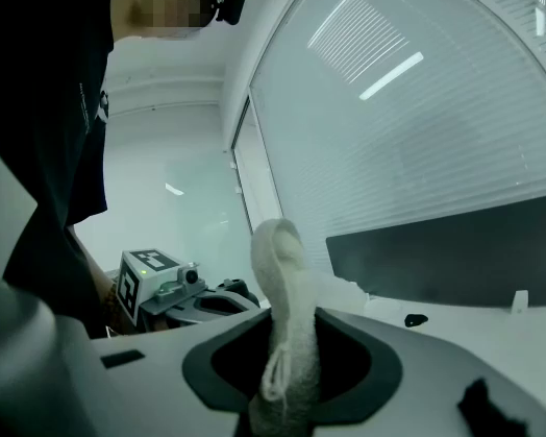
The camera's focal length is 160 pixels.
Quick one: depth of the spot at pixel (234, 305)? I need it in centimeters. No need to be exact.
17 cm.
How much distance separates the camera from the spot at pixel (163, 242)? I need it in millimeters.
1706 mm.
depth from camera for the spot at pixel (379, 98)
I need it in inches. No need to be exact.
15 in.
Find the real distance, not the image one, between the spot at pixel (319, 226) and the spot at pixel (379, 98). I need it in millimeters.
583 mm.
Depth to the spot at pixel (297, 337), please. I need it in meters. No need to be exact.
0.08 m.
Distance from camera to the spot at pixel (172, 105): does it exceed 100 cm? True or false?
True.
